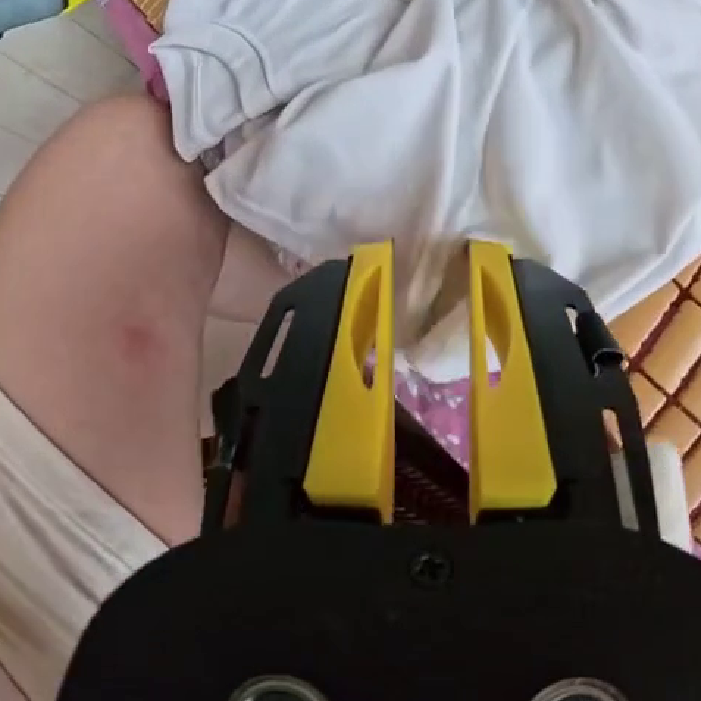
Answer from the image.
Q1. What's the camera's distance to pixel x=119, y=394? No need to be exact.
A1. 23 centimetres

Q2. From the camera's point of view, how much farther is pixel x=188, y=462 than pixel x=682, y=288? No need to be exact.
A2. 8 centimetres

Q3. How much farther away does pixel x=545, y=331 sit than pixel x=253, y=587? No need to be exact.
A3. 3 centimetres

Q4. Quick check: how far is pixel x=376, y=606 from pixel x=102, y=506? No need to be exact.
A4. 22 centimetres

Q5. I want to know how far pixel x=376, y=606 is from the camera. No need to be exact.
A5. 5 centimetres

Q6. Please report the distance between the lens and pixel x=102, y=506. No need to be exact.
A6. 21 centimetres

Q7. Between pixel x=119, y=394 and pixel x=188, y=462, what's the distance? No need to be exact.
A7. 6 centimetres

